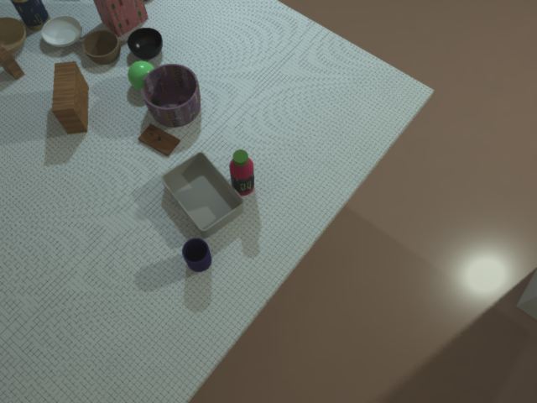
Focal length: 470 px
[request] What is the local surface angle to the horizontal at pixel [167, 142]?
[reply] around 0 deg
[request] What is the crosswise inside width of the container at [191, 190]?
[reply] around 10 centimeters
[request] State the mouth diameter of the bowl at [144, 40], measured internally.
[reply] around 8 centimeters
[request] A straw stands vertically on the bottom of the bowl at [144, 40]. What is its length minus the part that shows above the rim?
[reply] around 4 centimeters
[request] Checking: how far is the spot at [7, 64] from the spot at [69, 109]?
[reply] around 24 centimeters
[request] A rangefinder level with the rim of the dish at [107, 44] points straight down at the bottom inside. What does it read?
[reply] around 3 centimeters
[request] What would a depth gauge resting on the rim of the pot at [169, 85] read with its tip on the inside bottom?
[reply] around 7 centimeters
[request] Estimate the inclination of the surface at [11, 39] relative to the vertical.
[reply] around 88 deg
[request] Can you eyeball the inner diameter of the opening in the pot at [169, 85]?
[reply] around 12 centimeters
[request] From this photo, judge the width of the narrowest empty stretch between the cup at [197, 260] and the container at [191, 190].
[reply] around 2 centimeters
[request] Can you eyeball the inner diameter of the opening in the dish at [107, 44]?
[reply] around 8 centimeters
